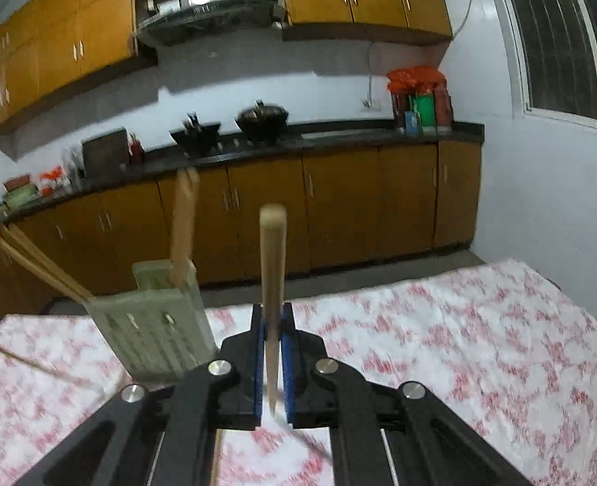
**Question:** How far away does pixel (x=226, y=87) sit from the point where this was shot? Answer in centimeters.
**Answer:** Its depth is about 166 cm.

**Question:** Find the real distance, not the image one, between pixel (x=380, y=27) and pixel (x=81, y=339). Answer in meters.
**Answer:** It comes to 2.03 m.

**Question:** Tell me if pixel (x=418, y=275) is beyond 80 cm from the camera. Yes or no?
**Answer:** Yes

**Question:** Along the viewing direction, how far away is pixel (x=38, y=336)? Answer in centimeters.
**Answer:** Maybe 36 cm.

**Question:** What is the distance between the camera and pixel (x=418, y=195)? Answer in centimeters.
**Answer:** Estimated at 153 cm.

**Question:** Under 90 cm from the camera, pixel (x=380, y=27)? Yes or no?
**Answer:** No

